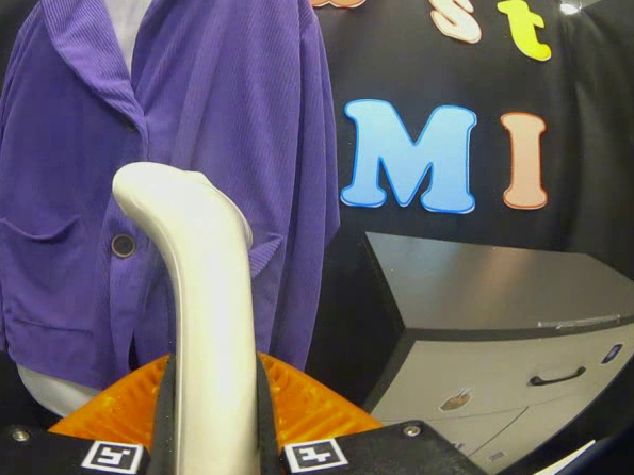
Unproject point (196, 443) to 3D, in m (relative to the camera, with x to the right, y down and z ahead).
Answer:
(-0.031, 0.077, 0.089)

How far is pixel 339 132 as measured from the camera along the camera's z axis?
815 millimetres

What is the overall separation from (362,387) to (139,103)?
38.2cm

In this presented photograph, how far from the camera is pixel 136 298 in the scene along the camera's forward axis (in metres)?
0.253

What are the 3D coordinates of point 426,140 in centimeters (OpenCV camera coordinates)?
(28.7, -26.3, 81.5)

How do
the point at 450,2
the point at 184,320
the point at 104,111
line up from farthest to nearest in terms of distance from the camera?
the point at 450,2, the point at 104,111, the point at 184,320

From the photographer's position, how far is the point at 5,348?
0.953ft

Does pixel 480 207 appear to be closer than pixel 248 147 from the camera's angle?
No

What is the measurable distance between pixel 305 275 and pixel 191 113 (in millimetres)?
187

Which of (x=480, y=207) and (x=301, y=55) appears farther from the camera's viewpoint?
(x=480, y=207)

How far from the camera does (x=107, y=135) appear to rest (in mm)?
252

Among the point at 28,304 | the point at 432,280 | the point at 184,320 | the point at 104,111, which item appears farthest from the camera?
the point at 432,280

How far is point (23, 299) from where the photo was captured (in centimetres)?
26.9

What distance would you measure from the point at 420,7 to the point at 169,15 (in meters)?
0.854

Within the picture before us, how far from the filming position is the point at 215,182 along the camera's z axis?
275 millimetres

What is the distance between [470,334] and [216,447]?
266 millimetres

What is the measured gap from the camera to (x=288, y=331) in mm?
322

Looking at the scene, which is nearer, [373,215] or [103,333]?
[103,333]

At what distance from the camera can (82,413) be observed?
0.076 meters

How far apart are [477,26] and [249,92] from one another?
36.79 inches

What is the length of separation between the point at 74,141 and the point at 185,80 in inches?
5.05

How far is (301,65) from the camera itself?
0.278m

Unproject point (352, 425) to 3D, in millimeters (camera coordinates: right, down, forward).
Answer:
(16, 65, 92)
